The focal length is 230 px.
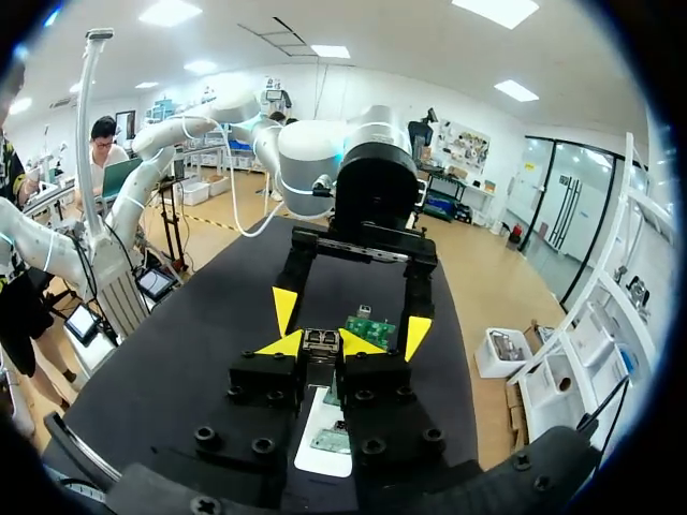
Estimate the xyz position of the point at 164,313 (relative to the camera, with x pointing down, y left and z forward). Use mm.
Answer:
(134, 352, 377)

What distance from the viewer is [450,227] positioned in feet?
10.633

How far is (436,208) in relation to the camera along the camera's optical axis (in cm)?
352.7

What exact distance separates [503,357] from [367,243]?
4.911 ft

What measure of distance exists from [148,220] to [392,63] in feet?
14.325

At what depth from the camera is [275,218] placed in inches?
33.36

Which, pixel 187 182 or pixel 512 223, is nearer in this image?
pixel 187 182

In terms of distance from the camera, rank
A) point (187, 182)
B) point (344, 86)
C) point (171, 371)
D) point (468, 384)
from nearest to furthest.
1. point (171, 371)
2. point (468, 384)
3. point (187, 182)
4. point (344, 86)

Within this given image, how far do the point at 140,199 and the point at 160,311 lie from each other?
448mm

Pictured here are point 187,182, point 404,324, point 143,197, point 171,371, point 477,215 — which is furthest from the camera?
point 477,215

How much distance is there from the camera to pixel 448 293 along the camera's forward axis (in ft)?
1.923

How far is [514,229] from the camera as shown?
3.010 metres

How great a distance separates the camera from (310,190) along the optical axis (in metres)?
0.356

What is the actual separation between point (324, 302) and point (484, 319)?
1.766 metres

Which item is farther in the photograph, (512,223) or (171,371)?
(512,223)

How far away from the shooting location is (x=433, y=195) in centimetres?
357.8

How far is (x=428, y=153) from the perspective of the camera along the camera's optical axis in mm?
3020

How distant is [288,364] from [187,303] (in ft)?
1.516

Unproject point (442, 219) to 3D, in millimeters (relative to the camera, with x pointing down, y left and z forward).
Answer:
(-541, -1926, 3513)

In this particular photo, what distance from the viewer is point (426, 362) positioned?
38.5 cm

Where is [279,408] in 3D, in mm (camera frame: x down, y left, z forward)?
(51, 16, 60)

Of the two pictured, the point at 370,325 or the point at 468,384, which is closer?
the point at 370,325

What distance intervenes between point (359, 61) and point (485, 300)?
4076 mm
